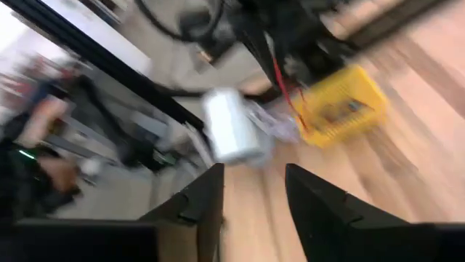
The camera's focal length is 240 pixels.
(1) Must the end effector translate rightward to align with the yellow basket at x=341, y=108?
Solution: yes
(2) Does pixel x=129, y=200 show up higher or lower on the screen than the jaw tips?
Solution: lower
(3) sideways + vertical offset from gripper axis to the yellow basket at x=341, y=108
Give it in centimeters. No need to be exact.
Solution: right by 22 cm / down by 7 cm
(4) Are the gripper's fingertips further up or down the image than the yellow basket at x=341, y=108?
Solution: down
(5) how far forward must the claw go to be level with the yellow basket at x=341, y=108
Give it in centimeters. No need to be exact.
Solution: 39 cm
